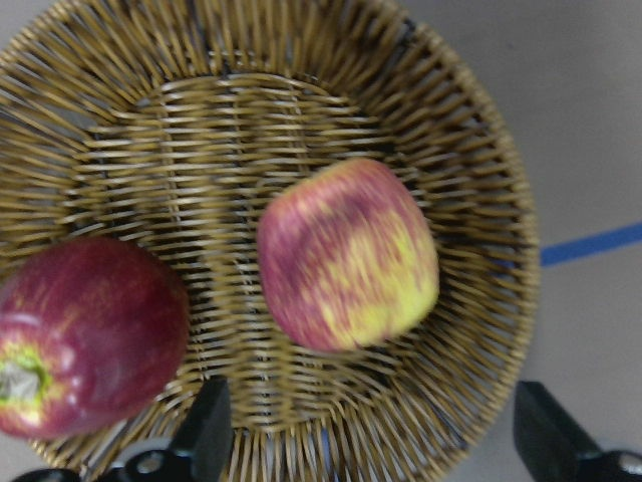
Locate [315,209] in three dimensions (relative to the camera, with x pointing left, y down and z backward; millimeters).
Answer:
(6, -13, -190)

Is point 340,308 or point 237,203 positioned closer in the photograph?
point 340,308

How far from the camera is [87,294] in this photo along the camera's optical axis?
17.9cm

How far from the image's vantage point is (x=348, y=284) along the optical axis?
0.613ft

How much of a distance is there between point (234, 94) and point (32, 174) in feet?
0.341

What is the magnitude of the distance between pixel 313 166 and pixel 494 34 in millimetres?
107

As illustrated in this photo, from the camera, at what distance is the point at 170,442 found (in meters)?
0.106

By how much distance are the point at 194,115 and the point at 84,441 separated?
0.171 metres

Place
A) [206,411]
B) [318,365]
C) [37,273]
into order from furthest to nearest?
[318,365]
[37,273]
[206,411]

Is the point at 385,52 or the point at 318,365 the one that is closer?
the point at 385,52

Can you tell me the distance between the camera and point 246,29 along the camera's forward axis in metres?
0.209

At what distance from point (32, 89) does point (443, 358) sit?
232mm

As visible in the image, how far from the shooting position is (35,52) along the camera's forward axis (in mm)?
196

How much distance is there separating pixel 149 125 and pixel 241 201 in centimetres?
5.8

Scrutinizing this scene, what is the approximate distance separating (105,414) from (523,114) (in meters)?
0.229

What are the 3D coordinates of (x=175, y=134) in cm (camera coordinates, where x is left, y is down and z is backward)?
(7.7, -5.3, -23.3)

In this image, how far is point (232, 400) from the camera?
260 millimetres

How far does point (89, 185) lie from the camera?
242 millimetres

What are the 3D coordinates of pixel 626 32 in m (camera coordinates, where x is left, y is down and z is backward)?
(-0.142, -0.099, -0.222)

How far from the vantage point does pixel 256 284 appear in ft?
0.819

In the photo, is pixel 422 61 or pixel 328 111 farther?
pixel 328 111

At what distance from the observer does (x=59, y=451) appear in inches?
8.90

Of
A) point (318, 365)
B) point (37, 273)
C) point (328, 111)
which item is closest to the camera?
point (37, 273)
